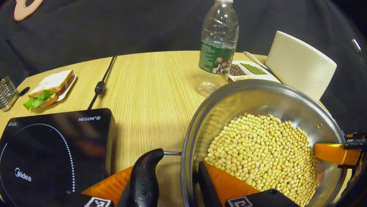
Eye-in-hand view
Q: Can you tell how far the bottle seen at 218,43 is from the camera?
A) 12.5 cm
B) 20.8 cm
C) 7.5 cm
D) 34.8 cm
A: B) 20.8 cm
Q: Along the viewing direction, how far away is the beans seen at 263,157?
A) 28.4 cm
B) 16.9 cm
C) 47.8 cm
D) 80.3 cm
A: B) 16.9 cm
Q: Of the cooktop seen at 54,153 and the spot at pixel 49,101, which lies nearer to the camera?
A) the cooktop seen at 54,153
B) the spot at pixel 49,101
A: A) the cooktop seen at 54,153
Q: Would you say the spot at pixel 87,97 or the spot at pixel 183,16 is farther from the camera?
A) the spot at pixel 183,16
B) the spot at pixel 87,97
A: A) the spot at pixel 183,16
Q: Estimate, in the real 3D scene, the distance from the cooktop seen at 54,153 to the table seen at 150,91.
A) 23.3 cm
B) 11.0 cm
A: A) 23.3 cm
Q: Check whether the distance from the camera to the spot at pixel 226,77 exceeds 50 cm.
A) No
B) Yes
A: A) No
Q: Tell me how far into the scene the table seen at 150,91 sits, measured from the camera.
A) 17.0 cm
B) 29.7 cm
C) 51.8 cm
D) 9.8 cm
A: B) 29.7 cm
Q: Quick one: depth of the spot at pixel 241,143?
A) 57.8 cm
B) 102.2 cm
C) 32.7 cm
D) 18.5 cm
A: D) 18.5 cm
